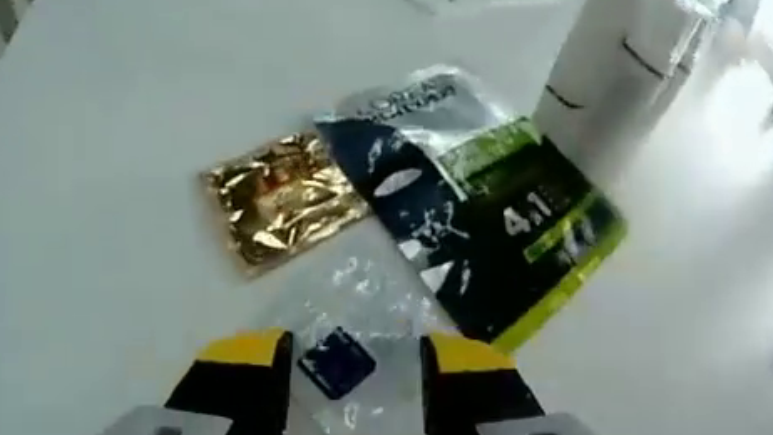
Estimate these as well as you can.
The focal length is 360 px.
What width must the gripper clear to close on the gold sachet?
2.4 inches
